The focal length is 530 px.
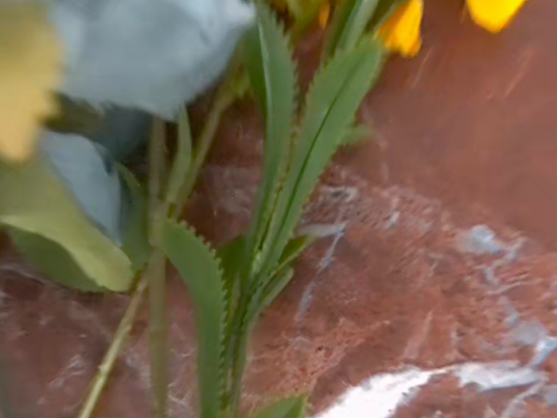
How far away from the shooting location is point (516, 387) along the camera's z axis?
0.444 feet

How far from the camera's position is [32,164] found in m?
0.09

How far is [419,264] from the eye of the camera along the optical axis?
142 mm

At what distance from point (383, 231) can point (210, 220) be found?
4.7 cm

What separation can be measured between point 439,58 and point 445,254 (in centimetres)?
4.7

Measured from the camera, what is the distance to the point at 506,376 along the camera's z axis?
13.6 centimetres

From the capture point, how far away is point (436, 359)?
0.455 feet

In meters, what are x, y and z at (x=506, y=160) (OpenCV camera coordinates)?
(0.057, -0.010, 0.142)

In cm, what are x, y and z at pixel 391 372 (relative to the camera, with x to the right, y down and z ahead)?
(3.0, 4.1, 14.0)

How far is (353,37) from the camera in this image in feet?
0.36

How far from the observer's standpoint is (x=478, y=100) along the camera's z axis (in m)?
0.14

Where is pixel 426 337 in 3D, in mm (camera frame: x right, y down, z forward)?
(39, 32, 140)

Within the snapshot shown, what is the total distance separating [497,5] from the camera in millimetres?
137

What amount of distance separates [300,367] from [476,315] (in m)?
0.05

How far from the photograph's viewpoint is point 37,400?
0.15m

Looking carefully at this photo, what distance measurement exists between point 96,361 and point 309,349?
0.06 metres

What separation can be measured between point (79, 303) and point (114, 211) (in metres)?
0.05

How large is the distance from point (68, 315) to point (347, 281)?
0.271ft
